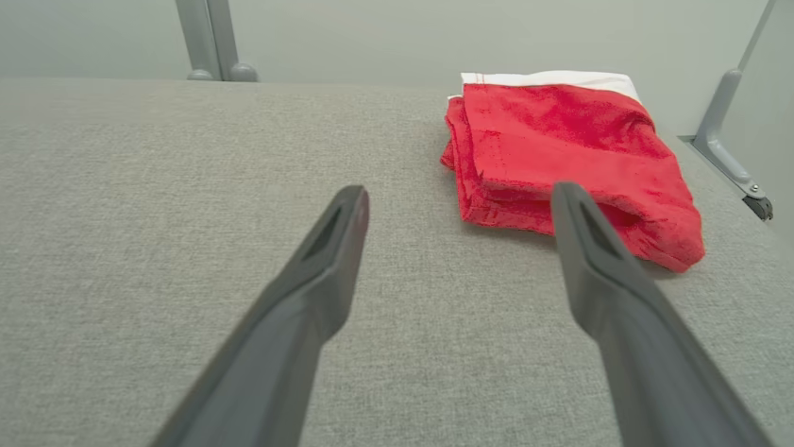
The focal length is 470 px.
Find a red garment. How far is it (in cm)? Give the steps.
Location: (537, 134)
Opposite edges: (451, 135), (688, 192)
Span in pixels = √((688 − 451)² + (192 − 135)²) = 244 px
Actual span ≈ 15.4 cm
Depth = focal length × actual span / span in pixels = 470 × 15.4 / 244 = 29.7 cm
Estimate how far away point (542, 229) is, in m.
0.268
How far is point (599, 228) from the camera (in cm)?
9.0
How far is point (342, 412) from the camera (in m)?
0.194
